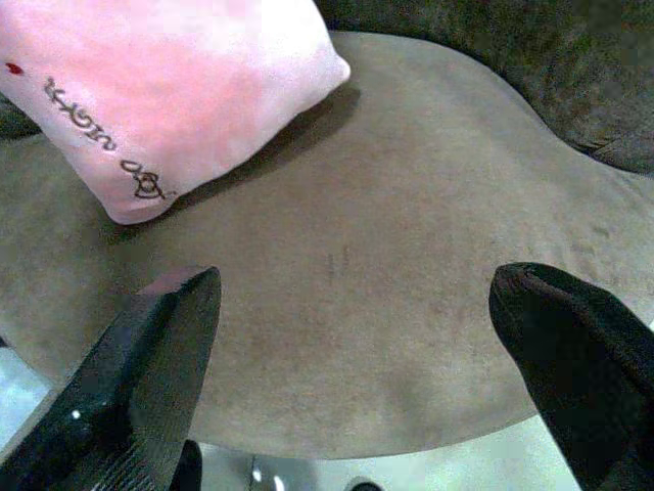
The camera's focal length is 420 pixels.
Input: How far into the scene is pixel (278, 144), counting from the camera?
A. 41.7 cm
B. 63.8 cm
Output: A
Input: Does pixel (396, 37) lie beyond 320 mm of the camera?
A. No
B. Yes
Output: B
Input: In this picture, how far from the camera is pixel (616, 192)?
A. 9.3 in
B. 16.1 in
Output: B
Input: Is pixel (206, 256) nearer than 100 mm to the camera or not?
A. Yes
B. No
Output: B
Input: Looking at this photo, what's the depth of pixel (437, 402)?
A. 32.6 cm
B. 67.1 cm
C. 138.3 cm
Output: A
